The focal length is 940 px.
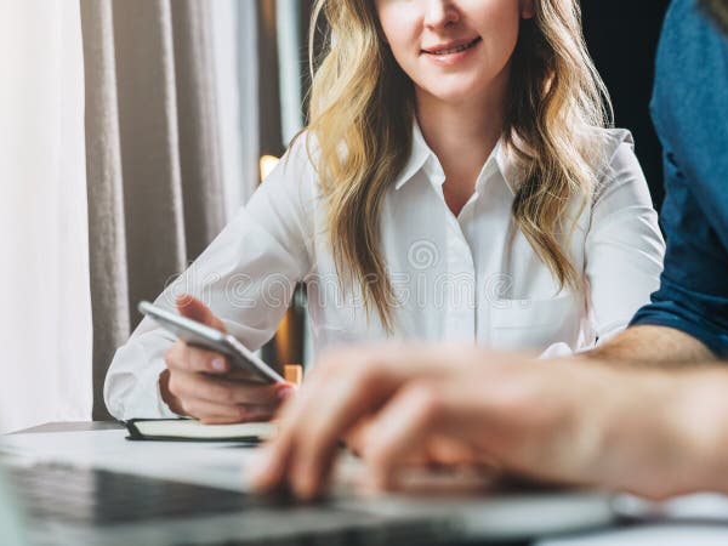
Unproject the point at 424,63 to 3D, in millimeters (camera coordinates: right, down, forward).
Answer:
(97, -338, 1511)

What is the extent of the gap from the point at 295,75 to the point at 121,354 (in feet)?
5.74

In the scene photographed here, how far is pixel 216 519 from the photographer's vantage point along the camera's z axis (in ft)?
0.99

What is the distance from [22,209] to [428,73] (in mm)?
1210

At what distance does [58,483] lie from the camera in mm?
421

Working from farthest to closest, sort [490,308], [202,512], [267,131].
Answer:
[267,131] > [490,308] > [202,512]

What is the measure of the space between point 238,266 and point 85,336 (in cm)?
102

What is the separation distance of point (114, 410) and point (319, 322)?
48cm

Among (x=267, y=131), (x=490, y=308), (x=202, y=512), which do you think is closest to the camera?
(x=202, y=512)

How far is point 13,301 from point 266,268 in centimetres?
104

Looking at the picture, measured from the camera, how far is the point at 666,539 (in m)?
0.32

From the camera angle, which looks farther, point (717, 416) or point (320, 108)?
point (320, 108)

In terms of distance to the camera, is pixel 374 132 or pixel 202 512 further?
pixel 374 132

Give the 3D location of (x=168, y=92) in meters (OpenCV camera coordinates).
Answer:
(-0.50, -0.46, 2.38)

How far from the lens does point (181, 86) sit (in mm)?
2488

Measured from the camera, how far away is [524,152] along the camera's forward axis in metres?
1.56

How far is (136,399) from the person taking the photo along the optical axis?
1.14m

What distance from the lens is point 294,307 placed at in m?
2.74

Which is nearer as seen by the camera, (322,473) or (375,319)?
(322,473)

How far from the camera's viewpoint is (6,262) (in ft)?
7.34

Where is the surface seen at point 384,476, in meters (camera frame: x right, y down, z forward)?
(0.01, 0.07, 0.33)

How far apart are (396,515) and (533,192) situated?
4.13 feet

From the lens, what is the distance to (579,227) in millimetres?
1505
